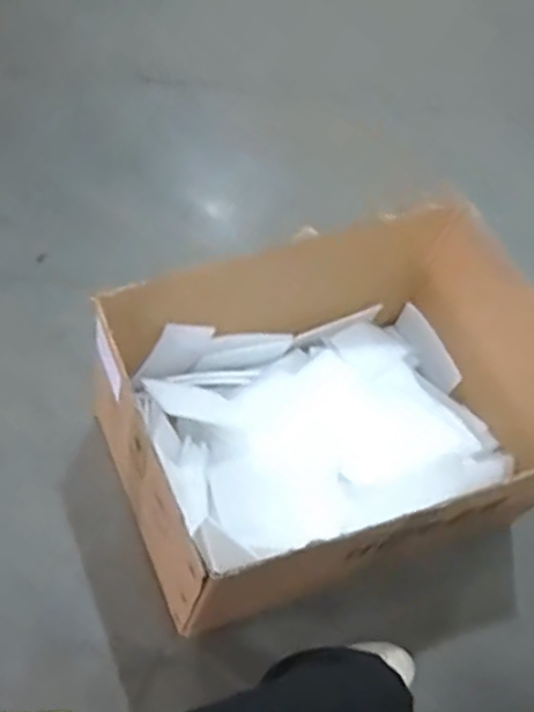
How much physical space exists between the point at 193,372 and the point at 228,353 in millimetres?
58

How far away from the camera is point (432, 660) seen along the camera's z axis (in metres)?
1.03

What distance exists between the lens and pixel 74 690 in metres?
0.83

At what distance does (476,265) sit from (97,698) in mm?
754

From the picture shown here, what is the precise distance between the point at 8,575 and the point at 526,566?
0.74m

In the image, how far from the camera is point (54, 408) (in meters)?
1.05

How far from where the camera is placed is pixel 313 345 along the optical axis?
1.11 m

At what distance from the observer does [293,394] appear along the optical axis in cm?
106.1

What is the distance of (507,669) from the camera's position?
1021mm

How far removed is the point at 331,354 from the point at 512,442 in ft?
0.90

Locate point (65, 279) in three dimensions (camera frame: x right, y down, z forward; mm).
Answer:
(-341, -124, 1180)

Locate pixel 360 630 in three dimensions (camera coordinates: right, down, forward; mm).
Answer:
(120, 368, 945)

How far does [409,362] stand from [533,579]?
35.8 cm

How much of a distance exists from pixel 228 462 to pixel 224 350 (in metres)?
0.17

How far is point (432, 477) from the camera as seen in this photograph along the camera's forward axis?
99.3 cm

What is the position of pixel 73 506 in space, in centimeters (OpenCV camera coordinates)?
(-27.6, 21.7, 96.6)

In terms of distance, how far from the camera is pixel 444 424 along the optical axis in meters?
1.06

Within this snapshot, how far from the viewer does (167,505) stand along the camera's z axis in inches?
29.15
